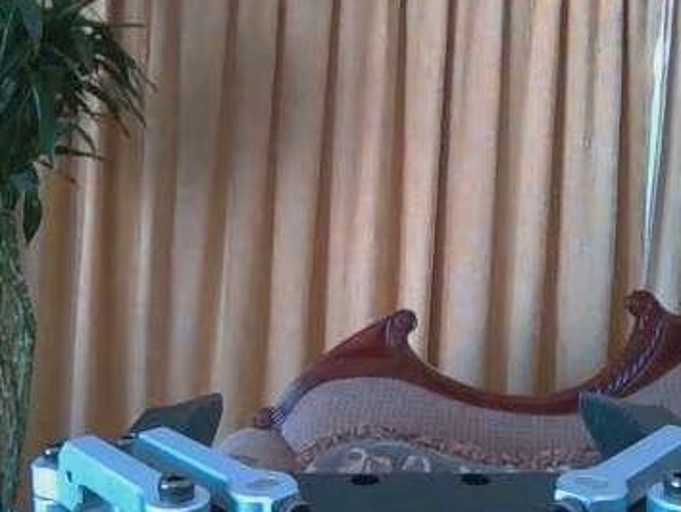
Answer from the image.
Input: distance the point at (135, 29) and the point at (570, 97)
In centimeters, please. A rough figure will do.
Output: ~139 centimeters
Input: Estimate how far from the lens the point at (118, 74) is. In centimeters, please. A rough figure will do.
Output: ~198 centimeters
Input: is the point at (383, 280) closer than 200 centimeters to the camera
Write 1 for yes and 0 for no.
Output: 0
